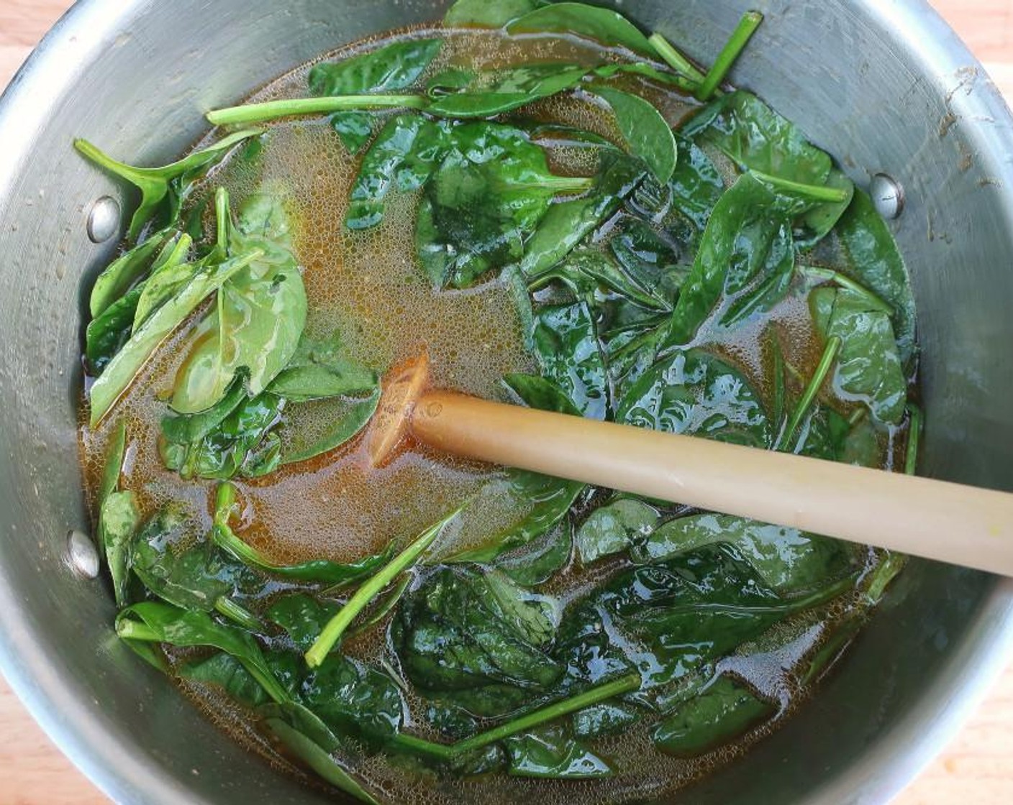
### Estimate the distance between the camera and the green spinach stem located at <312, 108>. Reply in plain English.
The depth is 351 mm.

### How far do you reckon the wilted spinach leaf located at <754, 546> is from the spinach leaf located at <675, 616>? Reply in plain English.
The distance is about 25 mm.

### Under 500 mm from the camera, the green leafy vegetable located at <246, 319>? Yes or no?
Yes

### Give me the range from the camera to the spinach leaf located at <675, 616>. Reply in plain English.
Its depth is about 332 mm.

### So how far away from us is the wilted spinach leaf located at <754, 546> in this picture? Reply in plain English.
Somewhere near 333 mm.

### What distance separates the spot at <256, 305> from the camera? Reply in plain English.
Looks like 336 mm.

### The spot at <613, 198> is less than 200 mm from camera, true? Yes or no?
No

